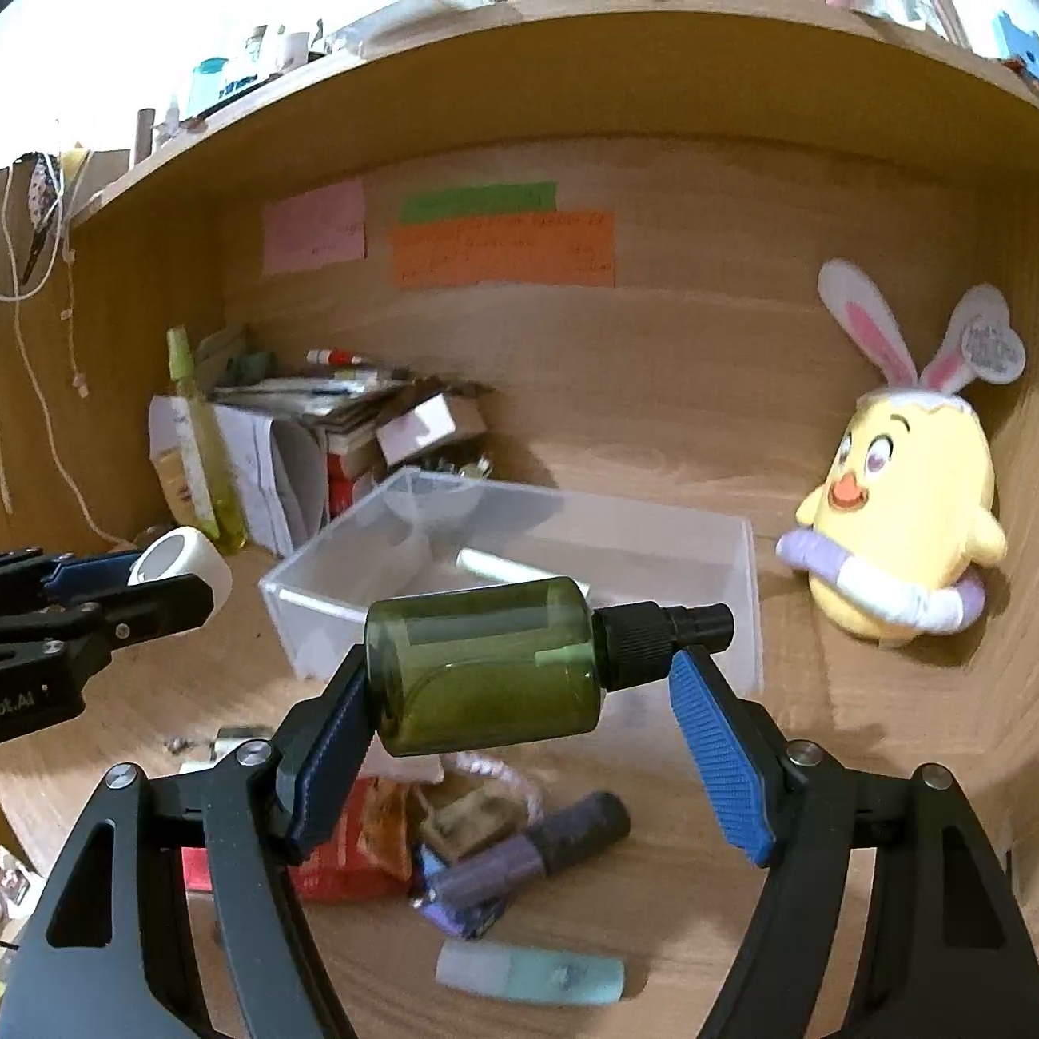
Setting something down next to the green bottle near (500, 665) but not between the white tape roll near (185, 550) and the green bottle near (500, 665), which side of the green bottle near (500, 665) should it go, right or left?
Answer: Right
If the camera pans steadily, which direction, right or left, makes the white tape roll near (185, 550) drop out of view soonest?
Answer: Right
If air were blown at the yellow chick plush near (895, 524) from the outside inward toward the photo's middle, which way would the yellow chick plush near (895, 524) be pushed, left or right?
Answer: Left
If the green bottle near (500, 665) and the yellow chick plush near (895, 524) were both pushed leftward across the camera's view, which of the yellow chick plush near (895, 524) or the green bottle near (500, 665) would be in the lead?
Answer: The green bottle
